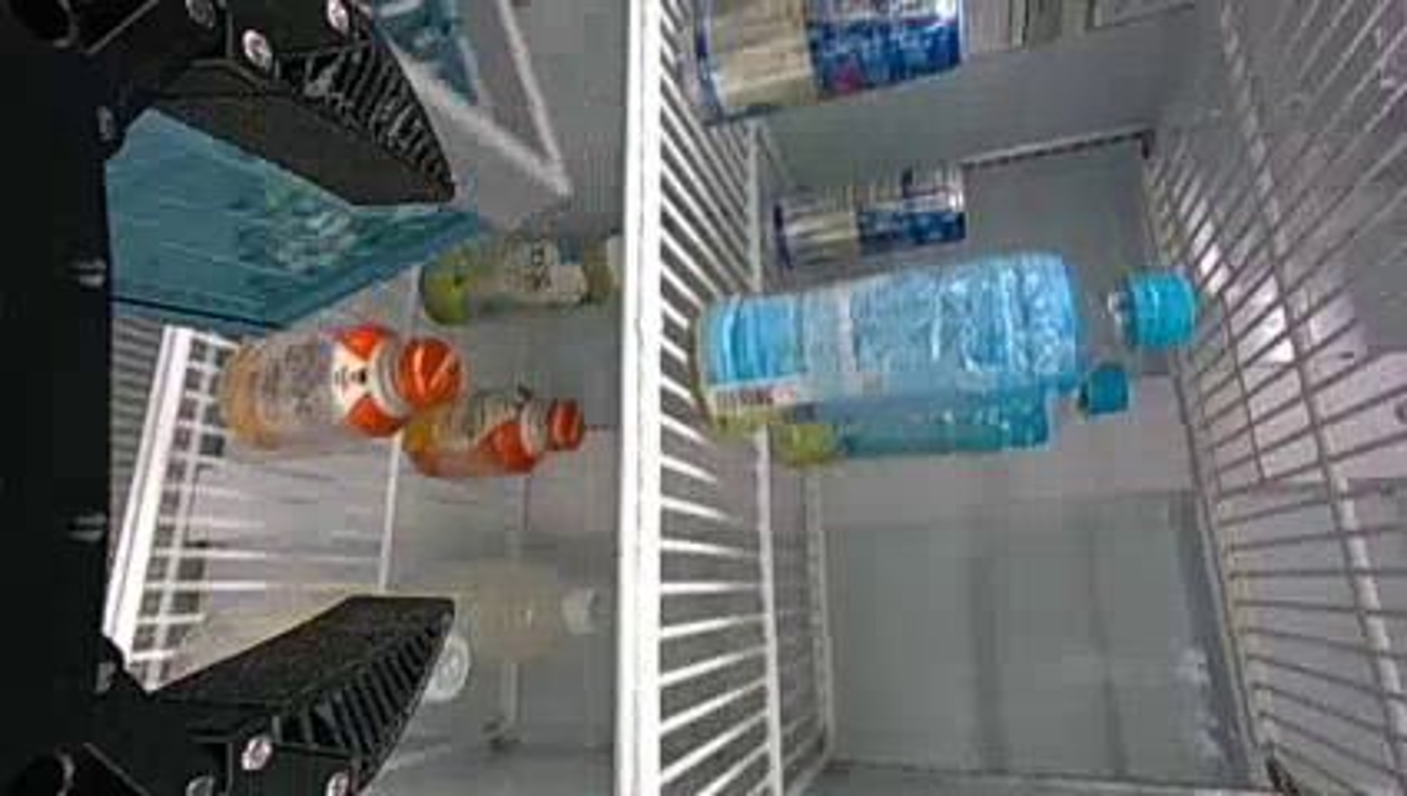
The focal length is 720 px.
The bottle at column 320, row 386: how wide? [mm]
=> Just about 56 mm.
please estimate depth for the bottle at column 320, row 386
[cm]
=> 38 cm from the camera.
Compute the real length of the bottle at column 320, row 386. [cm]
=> It comes to about 14 cm.
